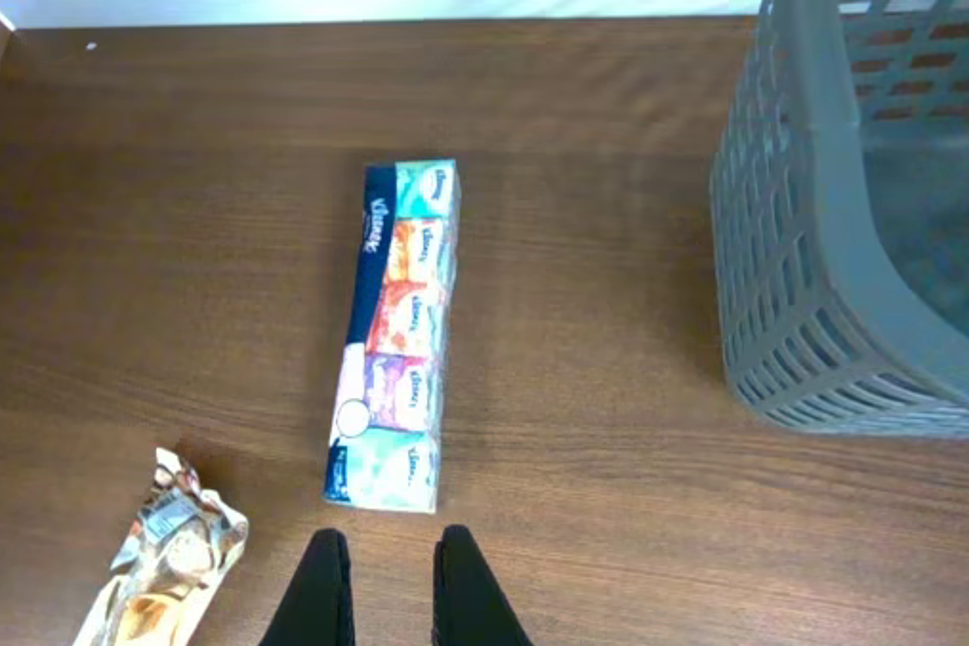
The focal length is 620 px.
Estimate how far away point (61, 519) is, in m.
0.514
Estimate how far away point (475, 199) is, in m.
0.541
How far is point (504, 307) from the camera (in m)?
0.507
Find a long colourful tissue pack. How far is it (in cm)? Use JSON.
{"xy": [395, 332], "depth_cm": 45.0}
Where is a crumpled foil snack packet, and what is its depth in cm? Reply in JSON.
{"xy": [159, 574], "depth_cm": 44.2}
